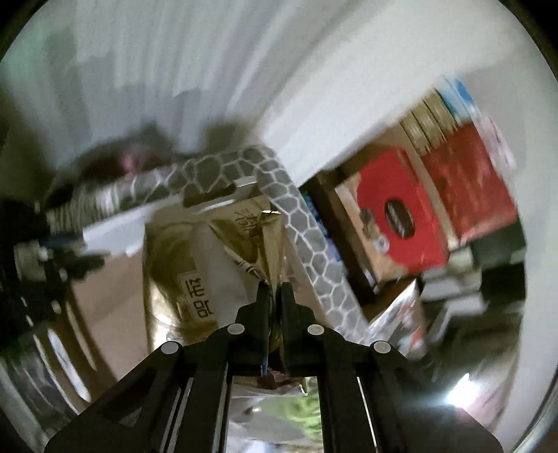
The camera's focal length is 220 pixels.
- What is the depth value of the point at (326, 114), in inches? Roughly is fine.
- 13 in
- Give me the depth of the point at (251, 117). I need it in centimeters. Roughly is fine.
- 32 cm
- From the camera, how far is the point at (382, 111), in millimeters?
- 340 mm
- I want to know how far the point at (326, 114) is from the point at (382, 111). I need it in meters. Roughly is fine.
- 0.13 m
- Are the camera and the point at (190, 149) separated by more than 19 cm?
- yes
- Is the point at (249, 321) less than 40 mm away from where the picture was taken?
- no
